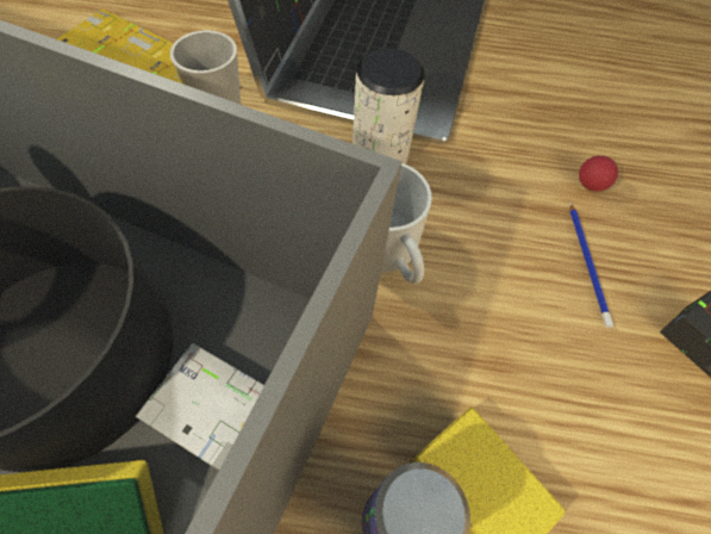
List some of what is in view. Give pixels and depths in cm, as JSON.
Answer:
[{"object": "ball", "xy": [598, 173], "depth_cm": 52.9}, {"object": "box", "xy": [203, 404], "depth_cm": 39.1}, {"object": "can", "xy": [387, 101], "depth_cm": 45.9}, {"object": "sponge", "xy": [493, 485], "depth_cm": 36.3}]

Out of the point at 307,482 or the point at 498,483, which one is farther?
the point at 307,482

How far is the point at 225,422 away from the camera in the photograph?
0.385 metres

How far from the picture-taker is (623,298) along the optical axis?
492 mm

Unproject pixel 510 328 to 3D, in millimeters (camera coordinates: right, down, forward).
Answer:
(149, 59, 470)

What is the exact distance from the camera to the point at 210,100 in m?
0.295

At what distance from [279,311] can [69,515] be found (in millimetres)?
221

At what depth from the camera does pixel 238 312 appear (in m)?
0.461

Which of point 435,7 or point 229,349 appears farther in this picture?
point 435,7

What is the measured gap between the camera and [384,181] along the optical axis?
0.270m

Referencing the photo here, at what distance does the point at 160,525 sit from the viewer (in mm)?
353

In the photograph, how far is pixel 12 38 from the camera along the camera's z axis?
0.318 m

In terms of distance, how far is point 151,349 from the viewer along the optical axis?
38.6 cm

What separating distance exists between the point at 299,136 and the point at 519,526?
1.016 ft

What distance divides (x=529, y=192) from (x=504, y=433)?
0.895 ft

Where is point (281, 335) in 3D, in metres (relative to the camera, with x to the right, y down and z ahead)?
(-0.069, 0.064, 0.452)

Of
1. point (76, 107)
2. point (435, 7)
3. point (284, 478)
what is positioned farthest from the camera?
point (435, 7)

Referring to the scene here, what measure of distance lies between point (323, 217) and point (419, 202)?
16.4 centimetres
